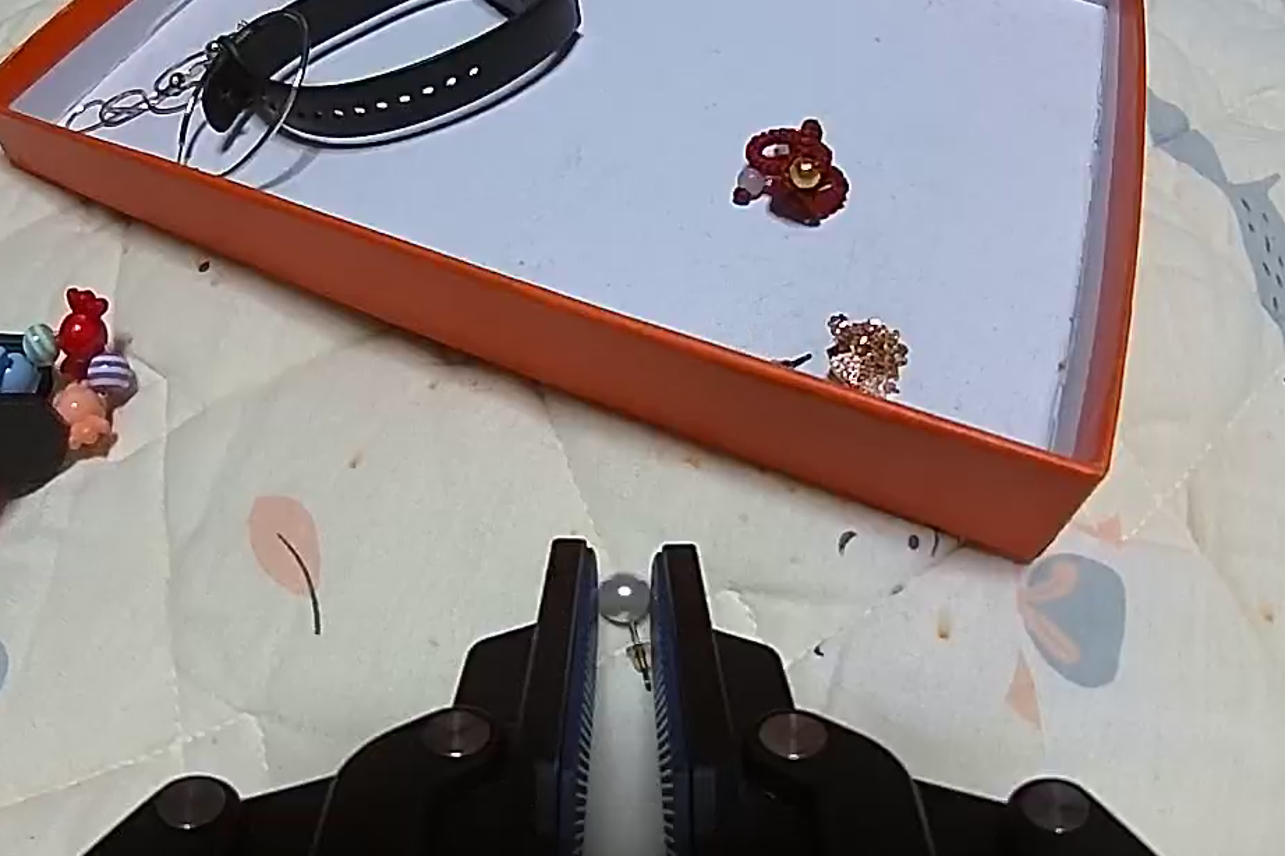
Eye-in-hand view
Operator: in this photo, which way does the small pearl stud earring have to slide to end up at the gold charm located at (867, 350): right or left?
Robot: right
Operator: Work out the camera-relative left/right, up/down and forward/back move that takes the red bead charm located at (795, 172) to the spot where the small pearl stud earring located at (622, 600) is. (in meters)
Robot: 0.034 to the left; 0.072 down; 0.038 back
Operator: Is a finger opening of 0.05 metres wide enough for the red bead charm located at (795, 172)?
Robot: Yes
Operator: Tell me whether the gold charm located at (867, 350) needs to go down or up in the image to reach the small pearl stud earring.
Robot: down
